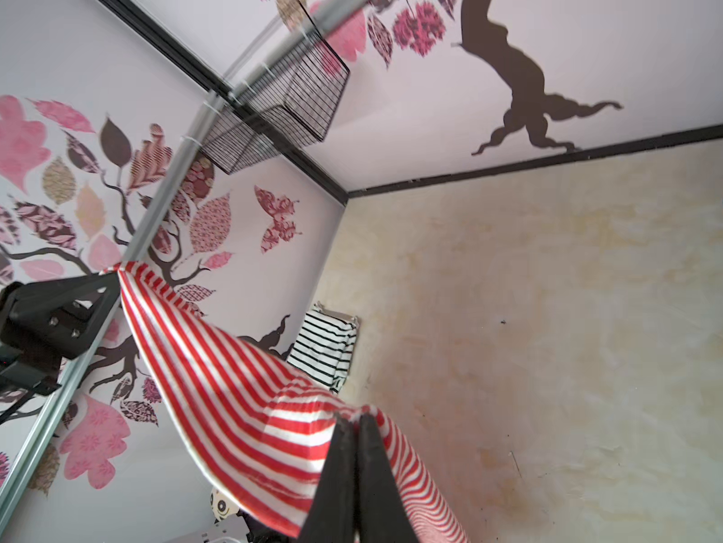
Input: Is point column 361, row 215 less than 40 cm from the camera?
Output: No.
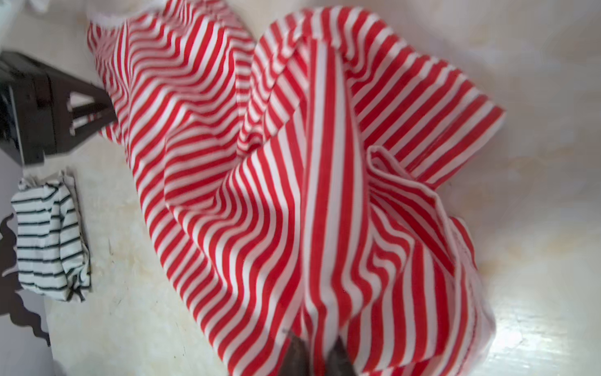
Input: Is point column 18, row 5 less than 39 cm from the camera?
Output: Yes.
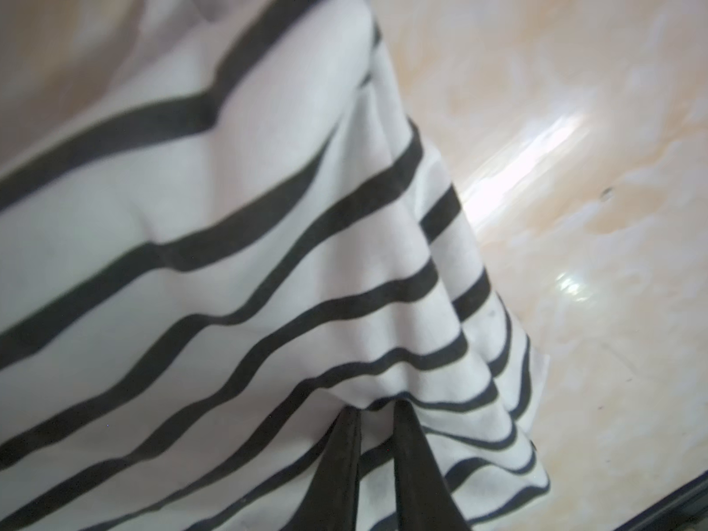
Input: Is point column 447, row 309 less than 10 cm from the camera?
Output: Yes.
